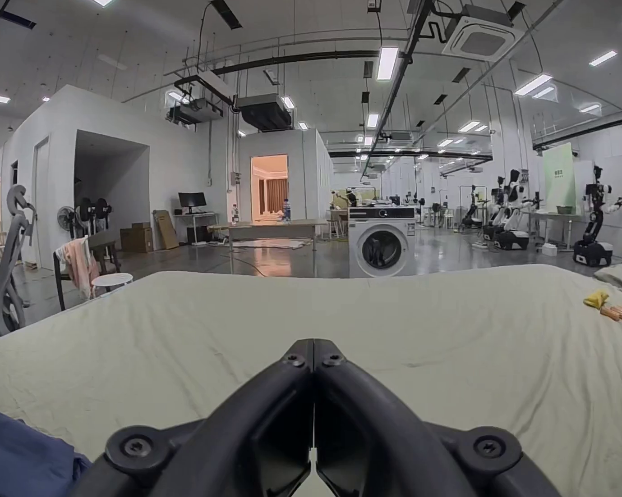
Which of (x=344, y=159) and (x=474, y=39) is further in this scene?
(x=344, y=159)

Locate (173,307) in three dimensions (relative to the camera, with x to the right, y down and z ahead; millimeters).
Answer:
(-419, 185, 703)

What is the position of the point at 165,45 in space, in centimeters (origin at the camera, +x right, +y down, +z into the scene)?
(-381.3, -515.4, 445.7)

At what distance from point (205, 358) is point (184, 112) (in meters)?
6.714

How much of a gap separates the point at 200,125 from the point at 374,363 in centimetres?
771.0

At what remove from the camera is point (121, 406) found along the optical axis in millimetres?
286

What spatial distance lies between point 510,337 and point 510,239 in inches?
187.36

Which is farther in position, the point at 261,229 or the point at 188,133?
the point at 188,133

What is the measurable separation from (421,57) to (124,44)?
26.831 feet

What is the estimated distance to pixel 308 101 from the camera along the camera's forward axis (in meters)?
7.958

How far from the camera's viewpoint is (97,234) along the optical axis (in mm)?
1584

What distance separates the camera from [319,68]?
260.71 inches

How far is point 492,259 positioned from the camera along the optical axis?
348.9 centimetres

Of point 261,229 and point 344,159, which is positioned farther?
point 344,159

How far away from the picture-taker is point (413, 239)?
2.140 m

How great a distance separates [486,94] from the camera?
5419 millimetres

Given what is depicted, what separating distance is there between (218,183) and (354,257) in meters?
5.584

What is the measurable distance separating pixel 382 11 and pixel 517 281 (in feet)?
20.487

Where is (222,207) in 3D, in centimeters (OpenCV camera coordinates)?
(-244.4, -109.3, 669.2)

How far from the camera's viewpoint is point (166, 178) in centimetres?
526.5

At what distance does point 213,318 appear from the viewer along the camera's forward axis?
651mm

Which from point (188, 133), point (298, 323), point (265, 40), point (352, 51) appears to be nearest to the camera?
point (298, 323)

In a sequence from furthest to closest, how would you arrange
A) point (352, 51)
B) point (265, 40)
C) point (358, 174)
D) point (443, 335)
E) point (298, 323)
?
point (358, 174) > point (265, 40) > point (352, 51) > point (298, 323) > point (443, 335)
